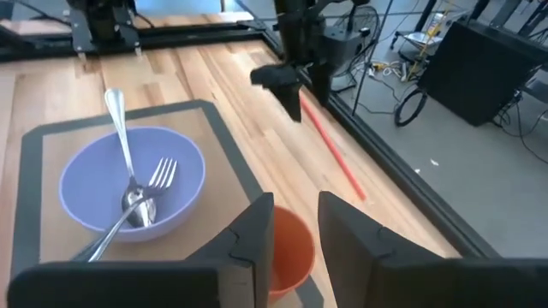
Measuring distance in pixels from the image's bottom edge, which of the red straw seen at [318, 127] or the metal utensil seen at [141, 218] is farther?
the red straw
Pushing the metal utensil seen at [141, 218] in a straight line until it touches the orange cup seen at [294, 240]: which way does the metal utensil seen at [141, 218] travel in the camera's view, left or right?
right
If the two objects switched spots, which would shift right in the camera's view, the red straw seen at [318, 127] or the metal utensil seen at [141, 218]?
the metal utensil
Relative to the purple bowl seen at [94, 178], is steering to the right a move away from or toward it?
away from
